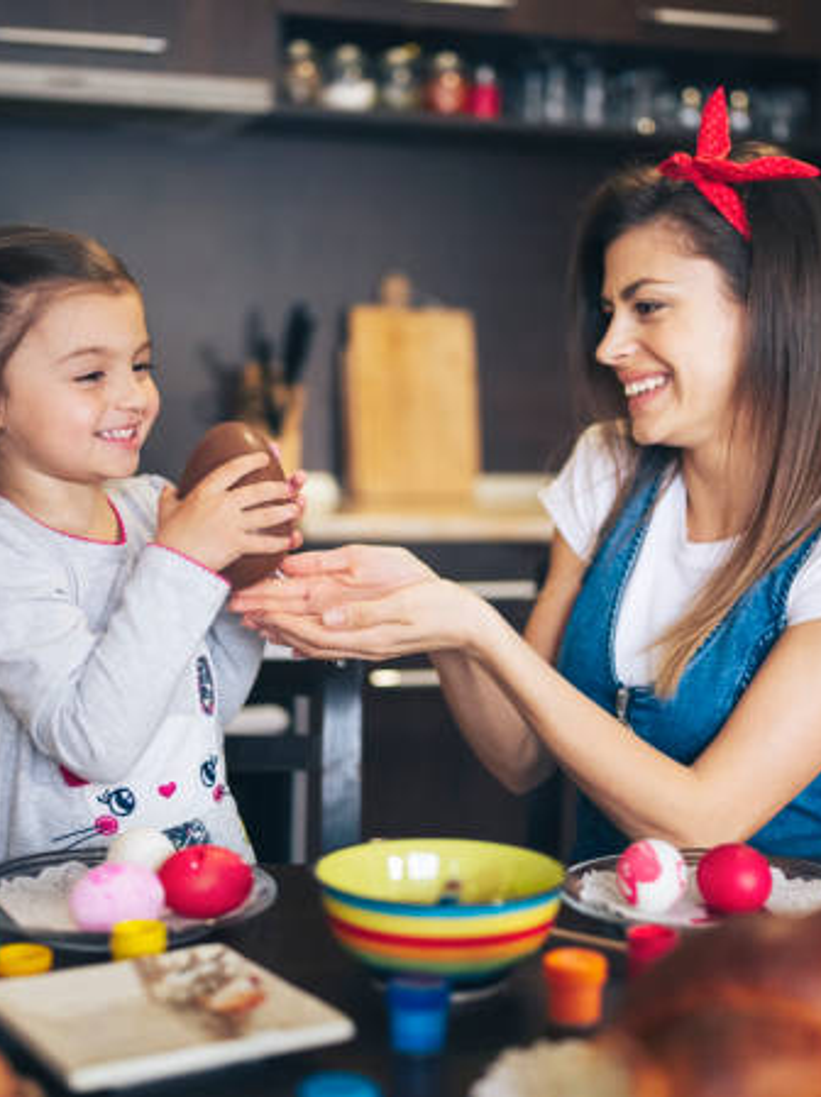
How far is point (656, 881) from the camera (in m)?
1.009
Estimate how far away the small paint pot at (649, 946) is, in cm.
90.4
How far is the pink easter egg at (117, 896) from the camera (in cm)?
95.3
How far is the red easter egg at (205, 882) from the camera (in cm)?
98.0
